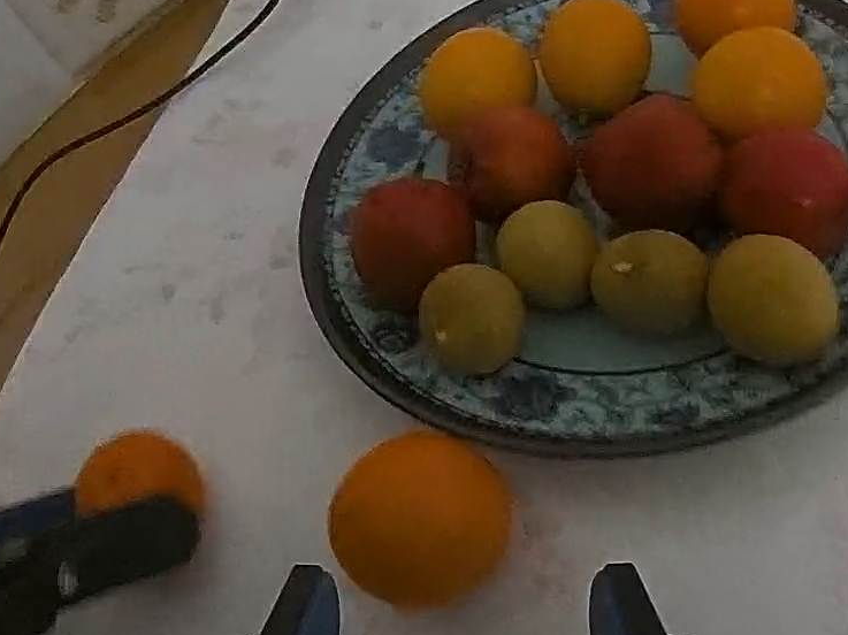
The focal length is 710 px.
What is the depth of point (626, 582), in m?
0.112
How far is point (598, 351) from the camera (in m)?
0.157
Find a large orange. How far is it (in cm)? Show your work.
Pixel: (418, 523)
Opposite edges: (346, 475), (497, 569)
Size in pixels = √((497 - 346)² + (569 - 475)²) = 178 px
Actual size ≈ 3.4 cm
Distance from the camera = focal length × actual size / size in pixels = 710 × 3.4 / 178 = 13.6 cm
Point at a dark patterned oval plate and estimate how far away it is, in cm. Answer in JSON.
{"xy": [583, 389], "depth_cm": 15.3}
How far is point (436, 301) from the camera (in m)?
0.154
